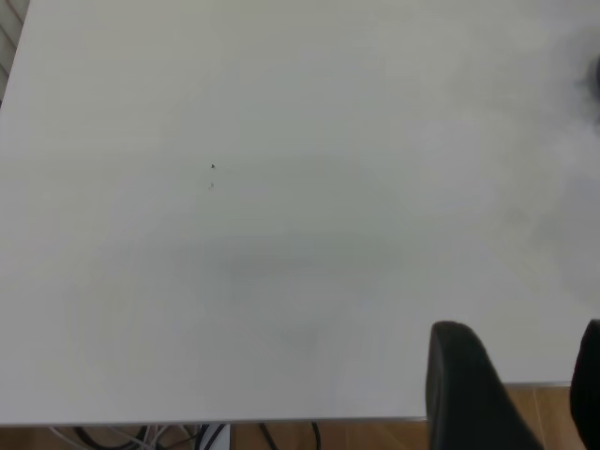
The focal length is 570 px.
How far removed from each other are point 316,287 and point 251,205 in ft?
0.326

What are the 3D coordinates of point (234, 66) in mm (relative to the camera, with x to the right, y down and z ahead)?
(-74, -172, 597)

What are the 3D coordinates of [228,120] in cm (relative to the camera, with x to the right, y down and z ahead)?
(-7.7, -11.0, 56.8)

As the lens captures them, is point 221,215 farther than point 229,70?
No

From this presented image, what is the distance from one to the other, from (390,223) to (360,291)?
0.231 ft

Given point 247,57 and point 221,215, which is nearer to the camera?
point 221,215

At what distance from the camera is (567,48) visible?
59.5 centimetres

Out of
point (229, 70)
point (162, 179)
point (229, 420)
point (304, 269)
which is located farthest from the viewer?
point (229, 70)

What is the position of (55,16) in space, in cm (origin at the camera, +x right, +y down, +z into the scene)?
(-27.3, -23.5, 63.2)

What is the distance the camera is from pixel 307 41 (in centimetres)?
60.8

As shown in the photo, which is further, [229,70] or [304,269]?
[229,70]

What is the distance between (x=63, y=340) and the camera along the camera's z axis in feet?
1.570

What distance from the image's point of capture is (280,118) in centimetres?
56.8

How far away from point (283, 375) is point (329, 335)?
0.163 ft

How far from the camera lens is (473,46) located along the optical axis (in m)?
0.599

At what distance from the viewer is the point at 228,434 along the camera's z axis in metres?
1.346

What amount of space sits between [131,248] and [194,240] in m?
0.056

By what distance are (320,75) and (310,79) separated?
0.011m

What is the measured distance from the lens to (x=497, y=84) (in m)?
0.578

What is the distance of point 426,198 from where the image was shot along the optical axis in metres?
0.526

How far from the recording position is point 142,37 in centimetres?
61.5

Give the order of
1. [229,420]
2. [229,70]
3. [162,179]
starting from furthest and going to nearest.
[229,70] → [162,179] → [229,420]

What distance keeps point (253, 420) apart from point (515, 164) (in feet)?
1.075
